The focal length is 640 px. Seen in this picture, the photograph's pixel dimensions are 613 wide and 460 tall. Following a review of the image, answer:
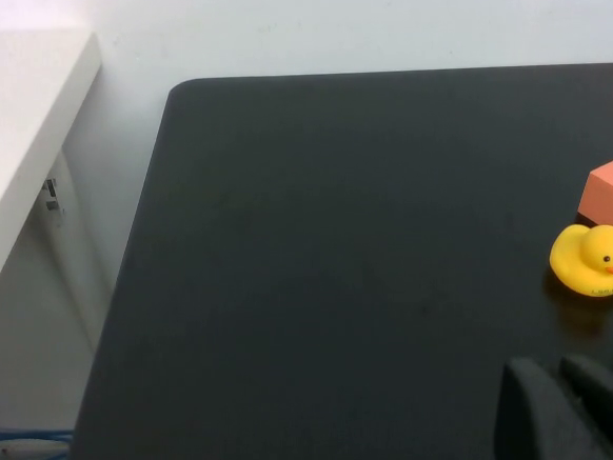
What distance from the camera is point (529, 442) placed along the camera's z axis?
0.308 feet

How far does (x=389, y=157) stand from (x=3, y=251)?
310 millimetres

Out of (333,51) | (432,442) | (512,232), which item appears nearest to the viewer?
(432,442)

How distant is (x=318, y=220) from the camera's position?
1.594ft

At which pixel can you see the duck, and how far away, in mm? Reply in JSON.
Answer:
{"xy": [592, 259], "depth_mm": 407}

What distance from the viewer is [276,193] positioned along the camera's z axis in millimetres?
513

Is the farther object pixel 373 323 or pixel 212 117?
pixel 212 117

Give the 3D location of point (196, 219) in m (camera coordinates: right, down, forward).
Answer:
(-0.084, -0.008, 0.488)

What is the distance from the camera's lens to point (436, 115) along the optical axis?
60.6 centimetres

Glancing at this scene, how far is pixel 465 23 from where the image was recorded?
0.651 metres

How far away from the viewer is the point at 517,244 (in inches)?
18.18

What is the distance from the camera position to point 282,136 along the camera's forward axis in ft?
1.903

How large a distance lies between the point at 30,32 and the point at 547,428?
0.681 meters

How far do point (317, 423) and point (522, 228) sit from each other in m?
0.226

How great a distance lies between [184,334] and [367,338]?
11.3cm

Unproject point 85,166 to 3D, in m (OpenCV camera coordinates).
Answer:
(-0.251, -0.072, 0.735)

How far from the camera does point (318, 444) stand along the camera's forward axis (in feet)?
1.112

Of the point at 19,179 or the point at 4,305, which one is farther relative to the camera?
the point at 4,305
